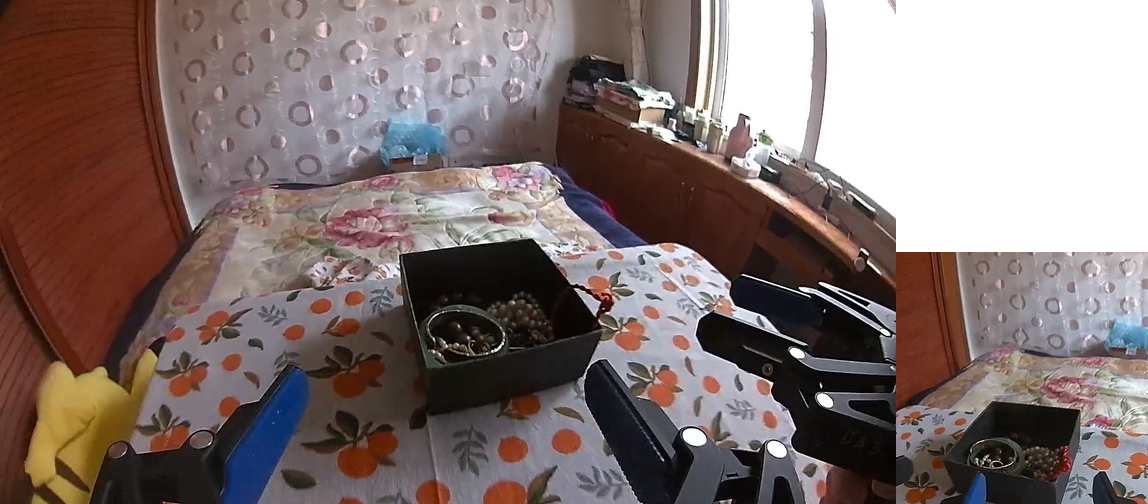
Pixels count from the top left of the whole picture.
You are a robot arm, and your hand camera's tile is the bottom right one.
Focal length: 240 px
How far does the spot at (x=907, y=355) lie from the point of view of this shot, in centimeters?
110.4 centimeters
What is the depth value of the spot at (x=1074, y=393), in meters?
1.069 meters
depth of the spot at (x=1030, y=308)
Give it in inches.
83.7 inches
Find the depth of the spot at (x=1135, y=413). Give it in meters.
0.866 meters
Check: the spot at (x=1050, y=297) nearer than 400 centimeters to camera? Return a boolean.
true
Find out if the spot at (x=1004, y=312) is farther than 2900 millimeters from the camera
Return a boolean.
false
